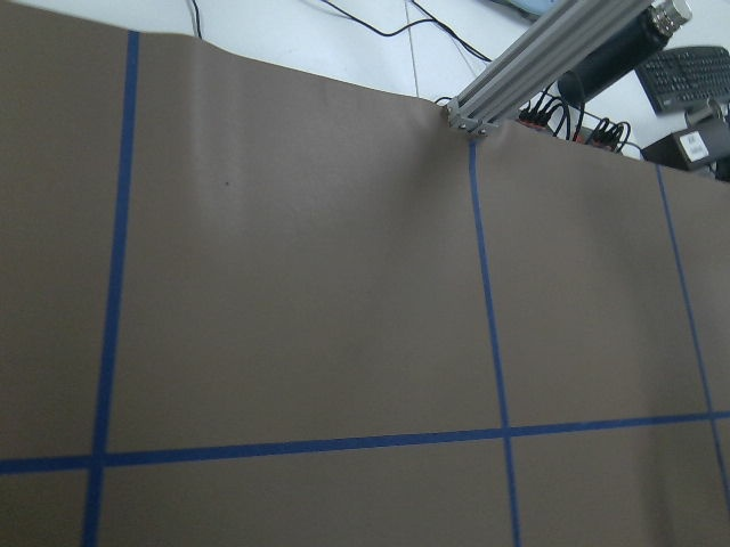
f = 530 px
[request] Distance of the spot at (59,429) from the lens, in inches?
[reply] ~15.6 in
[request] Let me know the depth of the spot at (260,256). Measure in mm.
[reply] ~509 mm
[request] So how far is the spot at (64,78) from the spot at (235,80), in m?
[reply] ~0.162 m
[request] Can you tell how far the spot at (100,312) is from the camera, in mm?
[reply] ~435 mm
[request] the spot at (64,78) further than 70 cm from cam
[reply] No
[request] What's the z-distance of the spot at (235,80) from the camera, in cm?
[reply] ~56.6 cm
